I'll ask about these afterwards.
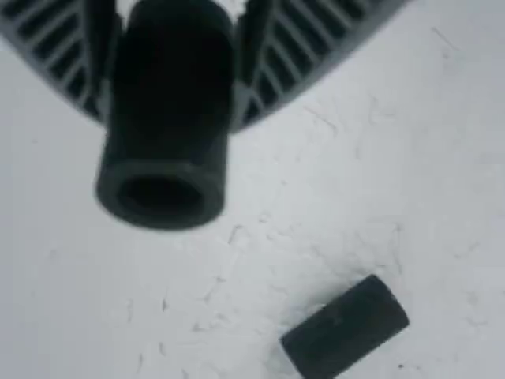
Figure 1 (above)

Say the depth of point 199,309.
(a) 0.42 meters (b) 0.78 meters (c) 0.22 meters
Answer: c
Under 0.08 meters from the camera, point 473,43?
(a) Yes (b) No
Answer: b
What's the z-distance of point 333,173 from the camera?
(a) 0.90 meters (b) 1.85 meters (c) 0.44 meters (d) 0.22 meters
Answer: d
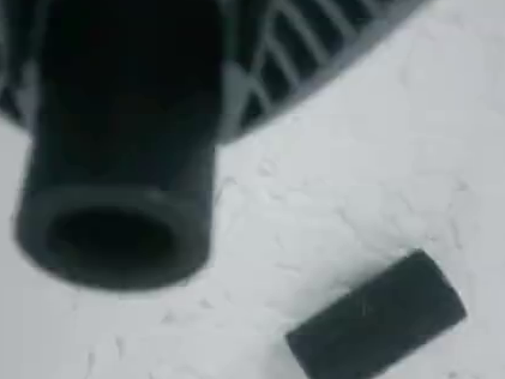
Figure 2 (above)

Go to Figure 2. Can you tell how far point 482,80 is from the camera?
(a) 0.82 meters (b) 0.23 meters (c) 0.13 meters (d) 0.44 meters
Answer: b
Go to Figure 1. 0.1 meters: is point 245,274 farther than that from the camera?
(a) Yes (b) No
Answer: a
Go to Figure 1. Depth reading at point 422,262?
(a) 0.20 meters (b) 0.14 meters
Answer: a
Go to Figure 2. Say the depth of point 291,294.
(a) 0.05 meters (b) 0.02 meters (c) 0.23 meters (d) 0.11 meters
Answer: c
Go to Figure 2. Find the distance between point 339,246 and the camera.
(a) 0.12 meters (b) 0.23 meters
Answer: b
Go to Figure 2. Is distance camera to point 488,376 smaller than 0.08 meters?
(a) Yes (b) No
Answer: b
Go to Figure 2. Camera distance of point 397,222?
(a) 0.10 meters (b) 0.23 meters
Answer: b
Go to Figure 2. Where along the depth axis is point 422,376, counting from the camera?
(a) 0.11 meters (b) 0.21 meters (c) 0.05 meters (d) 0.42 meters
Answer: b
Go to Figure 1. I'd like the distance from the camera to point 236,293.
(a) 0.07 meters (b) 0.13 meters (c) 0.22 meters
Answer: c
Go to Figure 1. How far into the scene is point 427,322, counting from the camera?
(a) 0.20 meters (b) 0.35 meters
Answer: a
